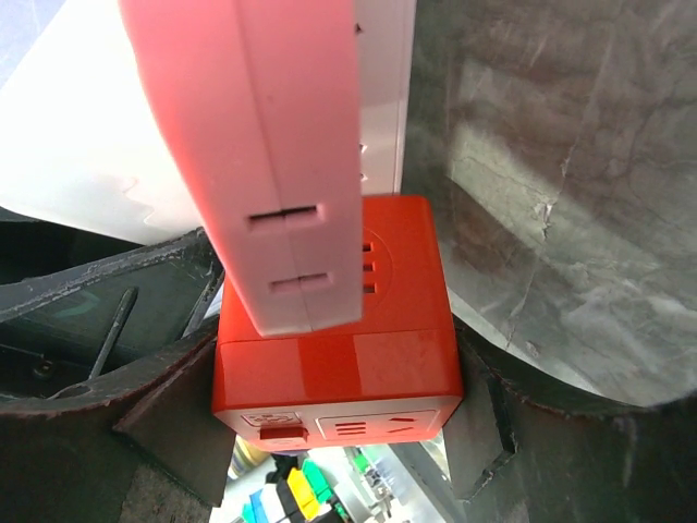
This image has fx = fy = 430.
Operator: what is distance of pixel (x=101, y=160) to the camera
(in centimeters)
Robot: 11.8 cm.
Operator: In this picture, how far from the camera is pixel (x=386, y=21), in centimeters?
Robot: 8.1 cm.
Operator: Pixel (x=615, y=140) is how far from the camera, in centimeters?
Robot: 7.9 cm.
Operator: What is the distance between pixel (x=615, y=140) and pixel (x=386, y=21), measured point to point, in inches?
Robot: 1.9 in.
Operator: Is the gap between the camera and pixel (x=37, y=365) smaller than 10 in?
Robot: Yes.
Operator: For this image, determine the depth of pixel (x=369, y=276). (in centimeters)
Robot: 11.0 cm.
